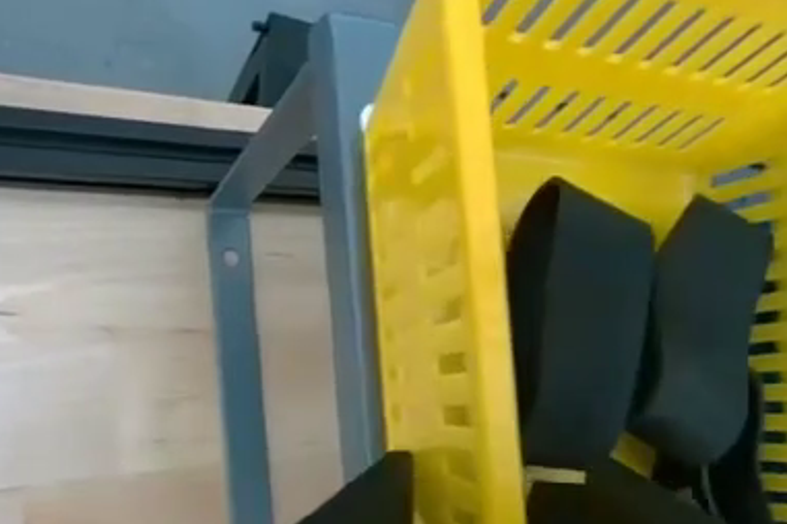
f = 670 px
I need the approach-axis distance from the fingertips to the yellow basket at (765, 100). The yellow basket at (765, 100): 7.6 centimeters.
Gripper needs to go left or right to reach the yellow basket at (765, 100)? Easy: right.
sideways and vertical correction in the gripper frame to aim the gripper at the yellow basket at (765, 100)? Shift 6.9 centimeters right and 6.1 centimeters up.
